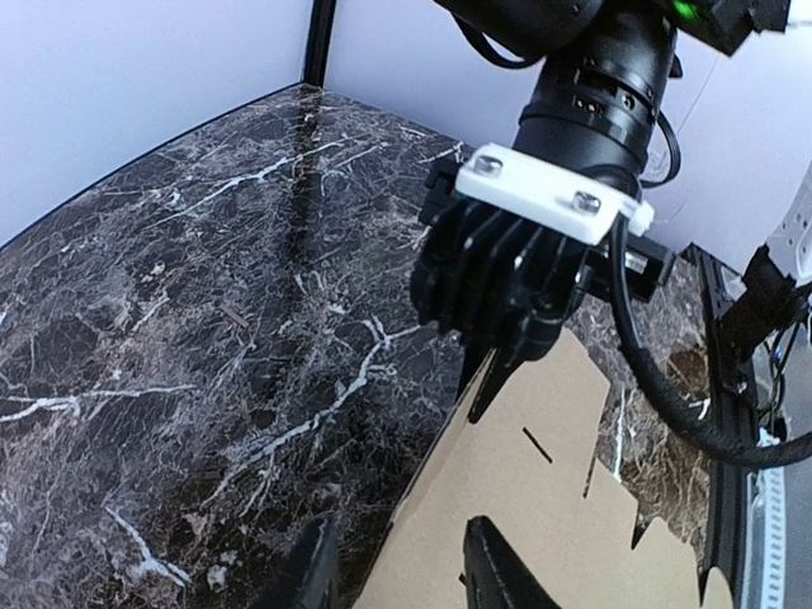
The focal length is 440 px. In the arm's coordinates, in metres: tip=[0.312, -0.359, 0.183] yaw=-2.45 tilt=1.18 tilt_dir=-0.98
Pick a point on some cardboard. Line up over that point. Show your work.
Cardboard: pixel (486, 468)
Where the gripper would land: (341, 596)
Offset right in the picture ≈ 0.089 m
Offset up in the picture ≈ 0.082 m
Picture right, in the arm's axes = (cos(yaw), sin(yaw)) = (cos(-2.45), sin(-2.45)) = (-0.770, -0.638)
Picture up, in the arm's axes = (-sin(yaw), cos(yaw)) = (0.638, -0.770)
Move = offset right · picture right + offset up · picture up = 0.089 · (-0.770, -0.638) + 0.082 · (0.638, -0.770) = (-0.016, -0.120) m
Goal = tip + move = (0.312, -0.359) + (-0.016, -0.120) = (0.296, -0.479) m
Length of the move = √((-0.016)² + (-0.120)²) = 0.121 m
Lined up to begin with (within 0.02 m)? 0.121 ≥ 0.02, so no
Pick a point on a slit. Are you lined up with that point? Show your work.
Slit: pixel (525, 430)
Where the gripper would land: (341, 596)
Offset right in the picture ≈ 0.126 m
Offset up in the picture ≈ 0.114 m
Picture right, in the arm's axes = (cos(yaw), sin(yaw)) = (cos(-2.45), sin(-2.45)) = (-0.770, -0.638)
Picture up, in the arm's axes = (-sin(yaw), cos(yaw)) = (0.638, -0.770)
Move = offset right · picture right + offset up · picture up = 0.126 · (-0.770, -0.638) + 0.114 · (0.638, -0.770) = (-0.024, -0.168) m
Goal = tip + move = (0.312, -0.359) + (-0.024, -0.168) = (0.288, -0.527) m
Length of the move = √((-0.024)² + (-0.168)²) = 0.170 m
Lined up (within 0.02 m)? 0.170 ≥ 0.02, so no
